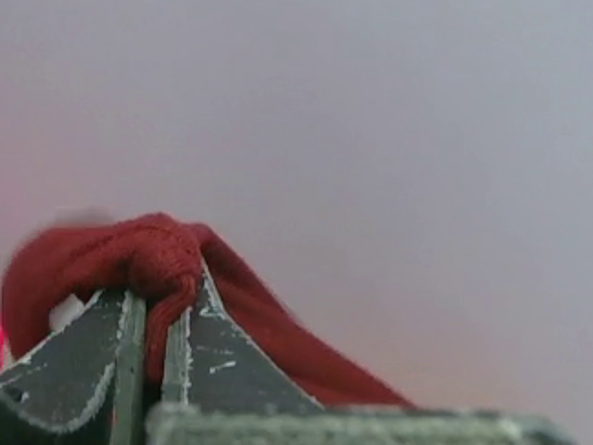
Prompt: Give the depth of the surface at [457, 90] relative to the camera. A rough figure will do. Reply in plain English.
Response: From the viewpoint of this photo, the surface at [457, 90] is 597 millimetres away.

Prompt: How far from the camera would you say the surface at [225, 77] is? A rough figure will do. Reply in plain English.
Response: The distance between the lens and the surface at [225, 77] is 587 millimetres.

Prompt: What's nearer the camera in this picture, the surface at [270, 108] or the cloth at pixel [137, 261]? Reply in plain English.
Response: Measured from the camera, the closer of the surface at [270, 108] and the cloth at pixel [137, 261] is the cloth at pixel [137, 261].

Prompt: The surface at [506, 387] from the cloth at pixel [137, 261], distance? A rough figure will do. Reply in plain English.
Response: Between the surface at [506, 387] and the cloth at pixel [137, 261], the distance is 756 millimetres.

